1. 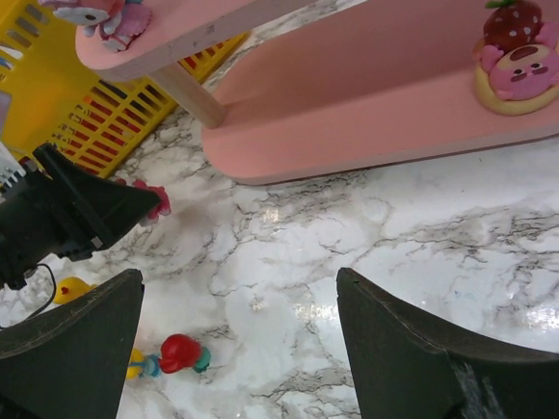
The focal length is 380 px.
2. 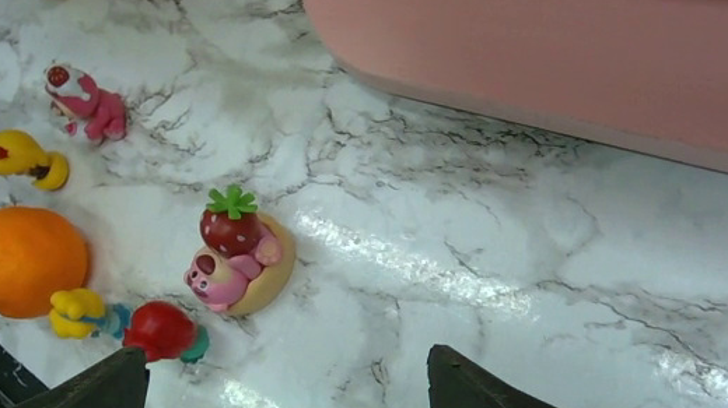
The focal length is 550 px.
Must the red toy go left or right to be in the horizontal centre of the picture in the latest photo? right
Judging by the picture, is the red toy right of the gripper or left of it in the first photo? left
